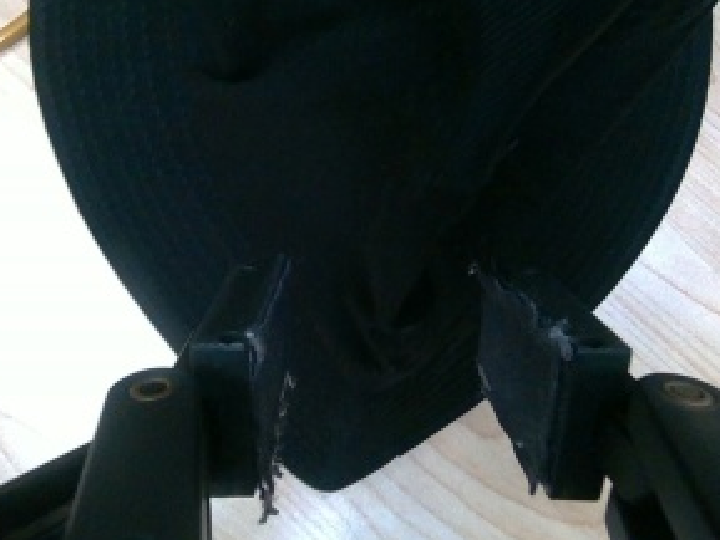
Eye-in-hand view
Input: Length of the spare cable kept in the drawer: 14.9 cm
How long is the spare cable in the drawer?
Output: The spare cable in the drawer is 14.9 cm long.
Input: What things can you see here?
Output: A dark hat, two gripper fingers, a wood-grain surface
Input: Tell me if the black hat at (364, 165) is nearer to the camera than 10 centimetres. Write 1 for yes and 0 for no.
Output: 0
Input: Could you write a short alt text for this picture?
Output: A robot gripper with frayed finger pads reaches over a dark, wide-brimmed hat on a pale wood-grain surface.
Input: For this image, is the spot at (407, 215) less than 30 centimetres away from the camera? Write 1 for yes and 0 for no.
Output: 1
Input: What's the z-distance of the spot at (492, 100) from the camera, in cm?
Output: ~19.6 centimetres
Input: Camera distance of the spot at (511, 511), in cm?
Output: ~21.0 centimetres
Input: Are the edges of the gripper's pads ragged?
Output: Yes, they're frayed.
